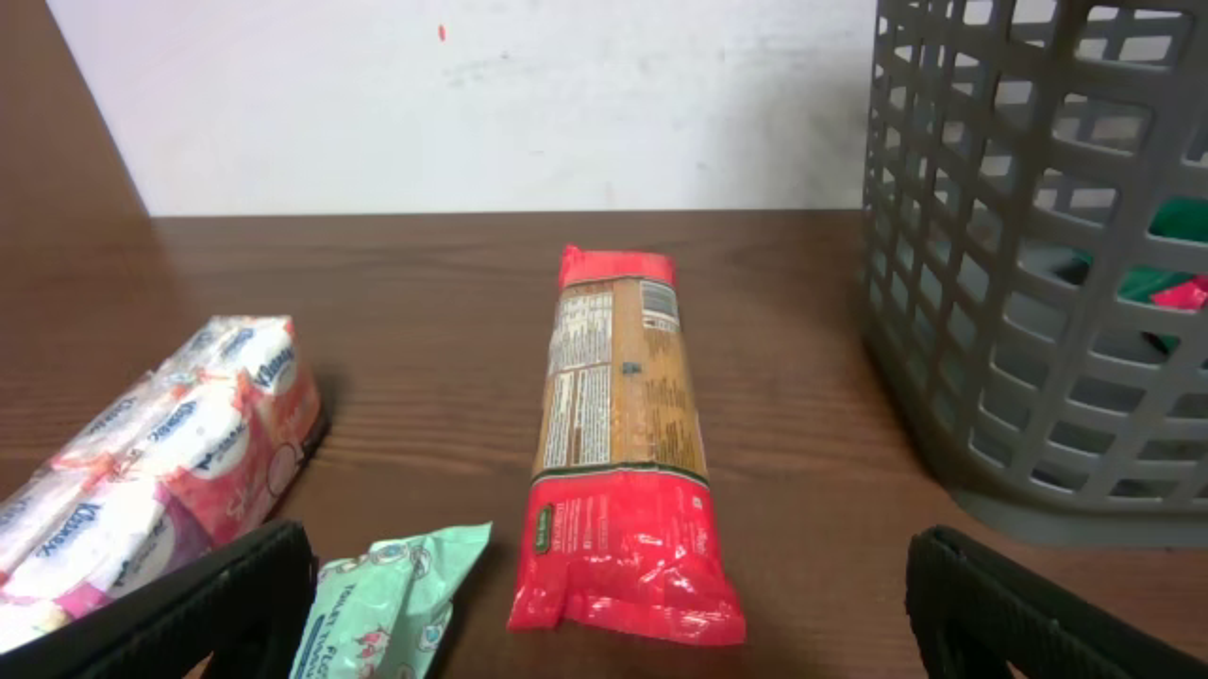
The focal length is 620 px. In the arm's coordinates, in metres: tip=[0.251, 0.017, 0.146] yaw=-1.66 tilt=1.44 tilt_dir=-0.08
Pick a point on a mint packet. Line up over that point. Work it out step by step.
Mint packet: at (384, 596)
Where the gripper would land: below the image
Gap right in the image ≈ -0.083 m
Gap up in the image ≈ 0.069 m
Image right, in the arm's axes = (cos(yaw), sin(yaw)) = (cos(-1.66), sin(-1.66)) = (-0.089, -0.996)
Image up, in the arm's axes = (-sin(yaw), cos(yaw)) = (0.996, -0.089)
Move = gap right * image right + gap up * image up = -0.083 * (-0.089, -0.996) + 0.069 * (0.996, -0.089) = (0.076, 0.077) m
Goal = tip + move = (0.251, 0.017) + (0.076, 0.077) = (0.327, 0.094) m
Distance to move = sqrt(0.076^2 + 0.077^2) = 0.108 m
Lined up already (within 0.02 m)? 0.108 >= 0.02, so no
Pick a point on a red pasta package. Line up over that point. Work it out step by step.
Red pasta package: at (623, 574)
Where the gripper would land: below the image
Gap right in the image ≈ 0.002 m
Gap up in the image ≈ 0.091 m
Image right, in the arm's axes = (cos(yaw), sin(yaw)) = (cos(-1.66), sin(-1.66)) = (-0.089, -0.996)
Image up, in the arm's axes = (-sin(yaw), cos(yaw)) = (0.996, -0.089)
Move = gap right * image right + gap up * image up = 0.002 * (-0.089, -0.996) + 0.091 * (0.996, -0.089) = (0.090, -0.010) m
Goal = tip + move = (0.251, 0.017) + (0.090, -0.010) = (0.341, 0.007) m
Distance to move = sqrt(0.090^2 + (-0.010)^2) = 0.091 m
Lined up already (within 0.02 m)? 0.091 >= 0.02, so no
